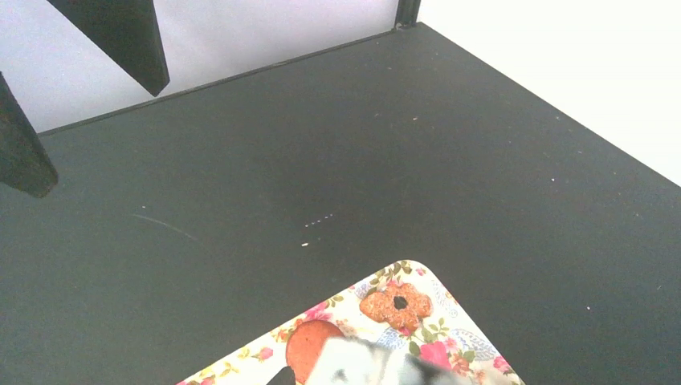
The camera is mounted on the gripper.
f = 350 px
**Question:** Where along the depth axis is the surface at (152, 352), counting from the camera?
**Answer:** Maybe 10.1in.

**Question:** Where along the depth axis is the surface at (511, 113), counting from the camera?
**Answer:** Maybe 18.2in.

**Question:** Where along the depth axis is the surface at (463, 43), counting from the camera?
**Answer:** Maybe 23.2in.

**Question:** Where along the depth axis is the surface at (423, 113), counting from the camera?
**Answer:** Maybe 17.8in.

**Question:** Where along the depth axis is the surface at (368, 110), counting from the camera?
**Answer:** Maybe 17.8in.

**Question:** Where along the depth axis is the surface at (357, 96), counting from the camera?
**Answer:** Maybe 18.5in.

